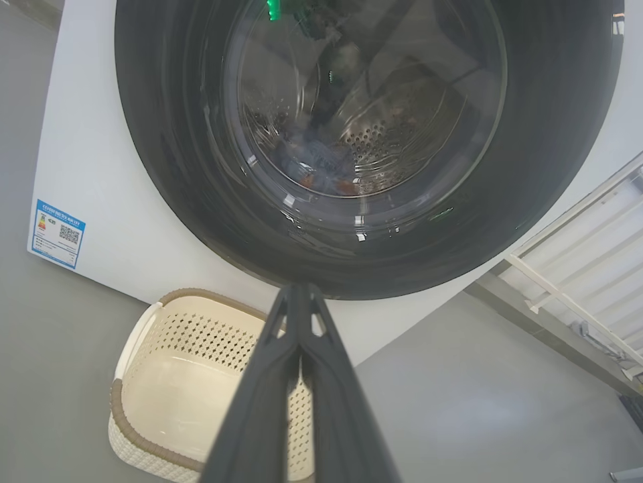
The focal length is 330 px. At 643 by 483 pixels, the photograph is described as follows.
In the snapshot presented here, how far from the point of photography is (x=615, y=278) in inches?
52.60

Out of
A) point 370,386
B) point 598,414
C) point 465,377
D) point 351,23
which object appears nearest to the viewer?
point 351,23

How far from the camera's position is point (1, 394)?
13.93 inches

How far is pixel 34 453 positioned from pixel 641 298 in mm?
1979

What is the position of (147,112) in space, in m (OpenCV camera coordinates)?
(-0.168, -0.125, 0.303)

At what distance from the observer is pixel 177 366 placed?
1.655 ft

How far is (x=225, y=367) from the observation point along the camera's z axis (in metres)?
0.542

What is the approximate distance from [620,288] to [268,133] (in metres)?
1.671

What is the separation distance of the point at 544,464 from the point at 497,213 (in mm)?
922

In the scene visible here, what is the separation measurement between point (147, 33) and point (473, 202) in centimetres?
36.2

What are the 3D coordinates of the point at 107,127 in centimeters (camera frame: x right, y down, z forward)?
(-23.6, -12.6, 34.1)

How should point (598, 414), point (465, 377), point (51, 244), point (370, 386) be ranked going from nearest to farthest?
point (51, 244)
point (370, 386)
point (465, 377)
point (598, 414)

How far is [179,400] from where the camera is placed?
0.473 metres

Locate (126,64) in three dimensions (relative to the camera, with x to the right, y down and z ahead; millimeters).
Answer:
(-174, -158, 275)

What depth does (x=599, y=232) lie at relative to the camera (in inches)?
48.47

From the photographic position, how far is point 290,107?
0.360m

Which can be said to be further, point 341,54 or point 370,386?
point 370,386

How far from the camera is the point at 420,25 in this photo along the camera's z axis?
295mm

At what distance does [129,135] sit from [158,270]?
20.9 centimetres

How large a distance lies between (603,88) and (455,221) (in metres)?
0.178

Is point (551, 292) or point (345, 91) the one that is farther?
point (551, 292)

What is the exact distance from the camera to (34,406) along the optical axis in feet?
1.203
